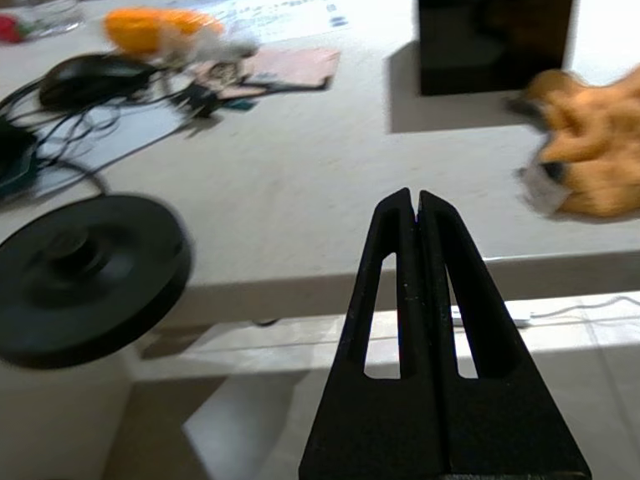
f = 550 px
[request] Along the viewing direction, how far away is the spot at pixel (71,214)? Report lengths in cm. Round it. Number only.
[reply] 41
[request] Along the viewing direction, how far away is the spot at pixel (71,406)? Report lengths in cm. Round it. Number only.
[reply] 116
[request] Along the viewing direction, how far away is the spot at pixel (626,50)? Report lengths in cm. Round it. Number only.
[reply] 51
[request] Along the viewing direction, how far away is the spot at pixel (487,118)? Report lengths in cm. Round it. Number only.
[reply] 46
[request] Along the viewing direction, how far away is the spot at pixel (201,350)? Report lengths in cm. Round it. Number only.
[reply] 143
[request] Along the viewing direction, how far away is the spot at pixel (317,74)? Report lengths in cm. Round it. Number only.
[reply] 56
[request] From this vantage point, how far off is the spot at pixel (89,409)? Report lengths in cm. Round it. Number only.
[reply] 121
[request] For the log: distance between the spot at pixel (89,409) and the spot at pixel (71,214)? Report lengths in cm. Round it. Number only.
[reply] 94
